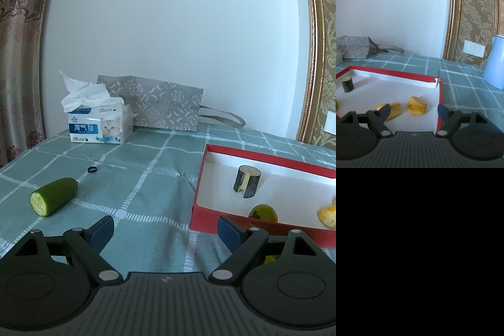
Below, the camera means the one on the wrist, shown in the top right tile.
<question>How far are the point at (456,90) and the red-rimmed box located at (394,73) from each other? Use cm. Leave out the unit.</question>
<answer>20.1</answer>
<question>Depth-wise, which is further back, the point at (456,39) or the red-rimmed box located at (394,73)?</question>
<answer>point at (456,39)</answer>
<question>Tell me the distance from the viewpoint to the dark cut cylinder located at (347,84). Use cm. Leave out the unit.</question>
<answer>20.3</answer>
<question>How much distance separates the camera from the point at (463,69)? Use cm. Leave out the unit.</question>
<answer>45.3</answer>
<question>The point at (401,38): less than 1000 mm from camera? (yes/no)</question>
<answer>yes</answer>
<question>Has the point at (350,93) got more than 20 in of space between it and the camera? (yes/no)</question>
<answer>no</answer>
